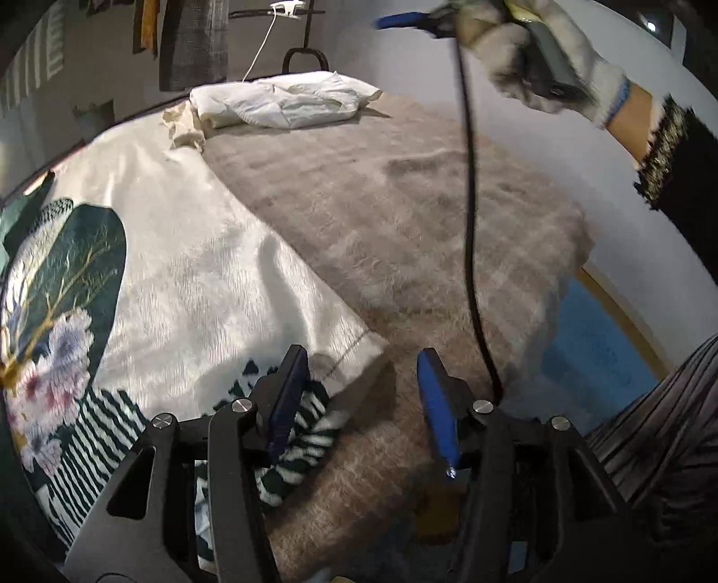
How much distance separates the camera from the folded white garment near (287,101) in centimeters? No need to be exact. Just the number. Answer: 30
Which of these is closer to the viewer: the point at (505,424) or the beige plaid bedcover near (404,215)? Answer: point at (505,424)
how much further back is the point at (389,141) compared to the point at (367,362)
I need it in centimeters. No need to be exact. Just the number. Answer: 18
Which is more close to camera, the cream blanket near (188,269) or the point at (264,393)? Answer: point at (264,393)
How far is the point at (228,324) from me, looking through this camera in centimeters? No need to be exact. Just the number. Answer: 13
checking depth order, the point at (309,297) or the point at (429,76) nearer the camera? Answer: point at (309,297)
